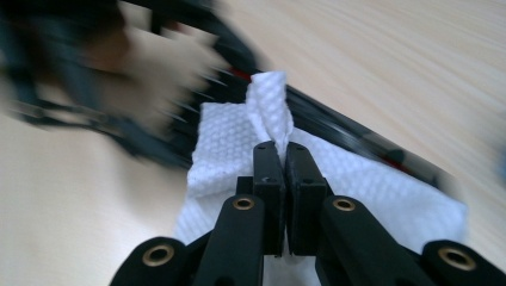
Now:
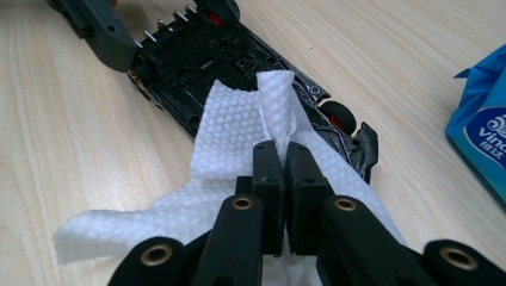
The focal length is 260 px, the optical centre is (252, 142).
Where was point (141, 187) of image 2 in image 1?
hidden
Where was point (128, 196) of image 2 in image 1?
hidden
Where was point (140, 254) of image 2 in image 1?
on the gripper
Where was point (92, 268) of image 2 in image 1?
out of view
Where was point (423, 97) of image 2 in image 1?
[473, 140]
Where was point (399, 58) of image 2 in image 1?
[438, 98]
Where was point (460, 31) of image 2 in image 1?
[495, 64]
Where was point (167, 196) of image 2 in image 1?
hidden
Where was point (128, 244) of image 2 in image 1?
out of view
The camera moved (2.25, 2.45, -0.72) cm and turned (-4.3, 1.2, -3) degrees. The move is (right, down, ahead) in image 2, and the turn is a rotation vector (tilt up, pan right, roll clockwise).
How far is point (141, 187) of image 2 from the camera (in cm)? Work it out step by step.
In image 1: hidden, so can't triangulate
Depth: about 13.7 cm
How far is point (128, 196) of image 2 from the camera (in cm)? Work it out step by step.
In image 1: hidden, so can't triangulate
Depth: about 13.5 cm
